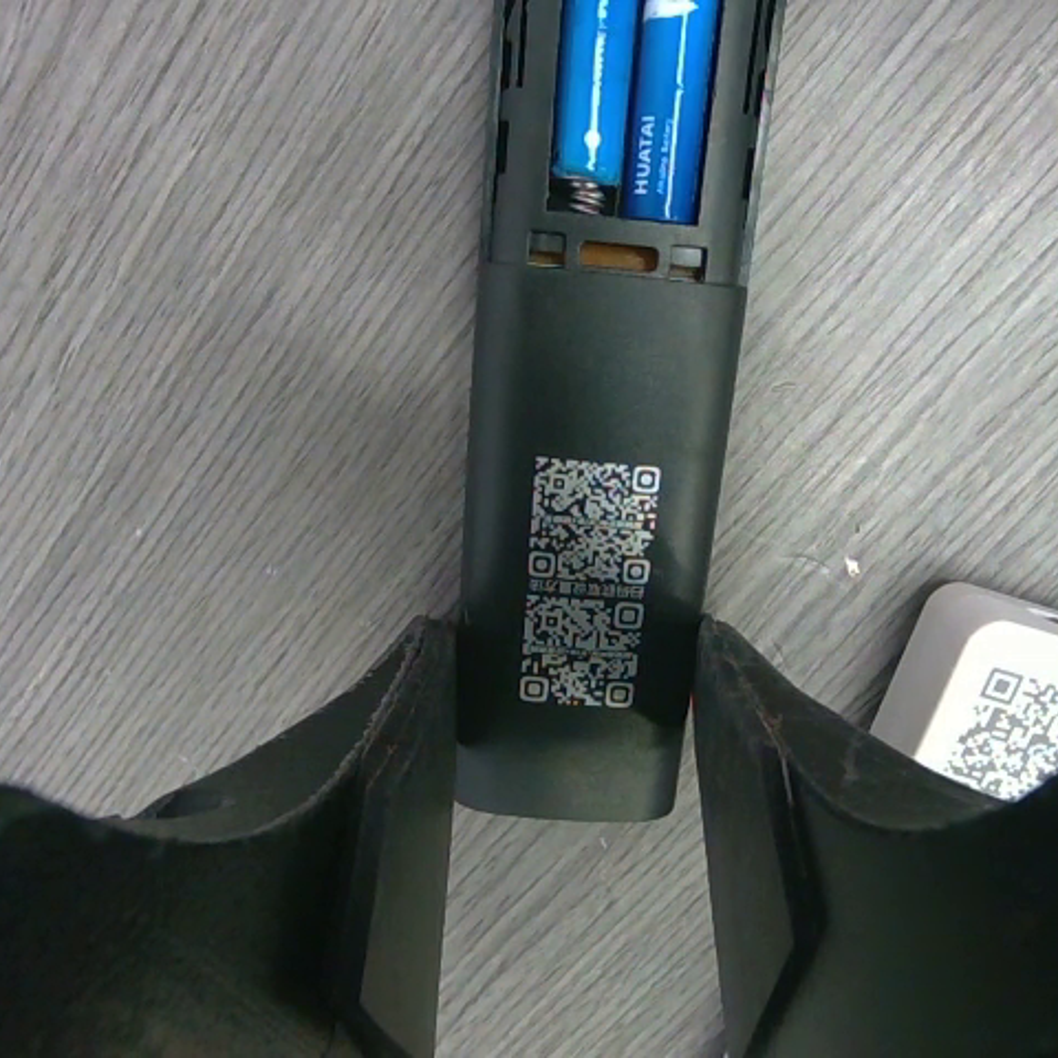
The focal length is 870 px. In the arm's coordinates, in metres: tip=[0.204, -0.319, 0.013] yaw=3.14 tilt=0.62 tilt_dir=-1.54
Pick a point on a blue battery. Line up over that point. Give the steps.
Blue battery: pixel (664, 155)
Going straight down, the gripper lands at: (580, 639)
Error right in the image ~ 0.013 m
Error up in the image ~ 0.075 m
Image right, in the arm's axes = (cos(yaw), sin(yaw)) = (cos(3.14), sin(3.14)) = (-1.000, 0.002)
Image up, in the arm's axes = (-sin(yaw), cos(yaw)) = (-0.002, -1.000)
Move = error right * image right + error up * image up = 0.013 * (-1.000, 0.002) + 0.075 * (-0.002, -1.000) = (-0.013, -0.075) m
New position = tip + move = (0.204, -0.319) + (-0.013, -0.075) = (0.191, -0.394) m
Length of the move = sqrt((-0.013)**2 + (-0.075)**2) = 0.076 m
Lined up before moving (within 0.02 m)? 0.076 >= 0.02, so no
